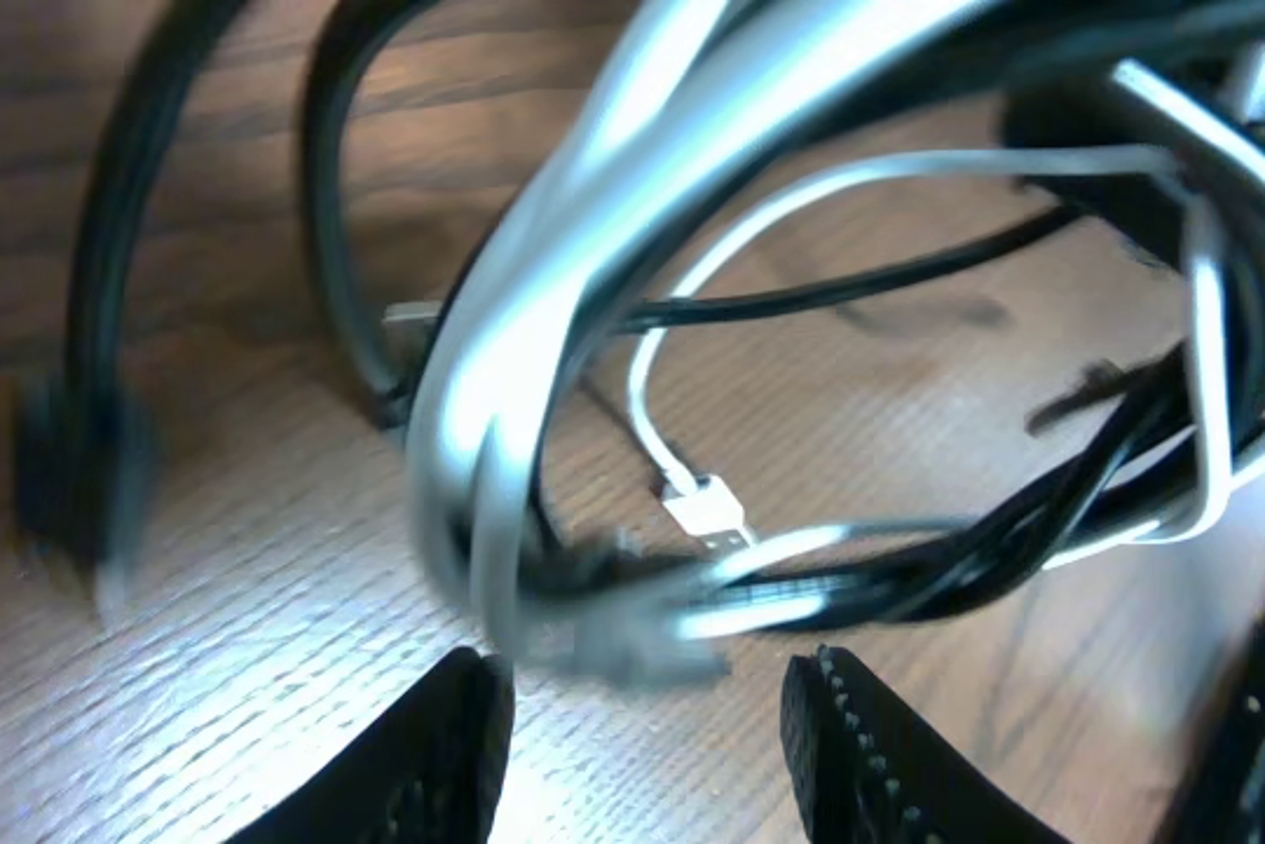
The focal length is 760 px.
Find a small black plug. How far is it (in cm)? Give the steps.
Location: (83, 437)
Edges: (84, 395), (84, 584)
Apparent size = 584 - 395 = 189 px
Physical size: about 2.9 cm
Distance from the camera = focal length * physical size / apparent size = 760 * 2.9 / 189 = 11.7 cm
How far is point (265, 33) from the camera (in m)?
0.13
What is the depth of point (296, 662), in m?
0.13
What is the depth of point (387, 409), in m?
0.14
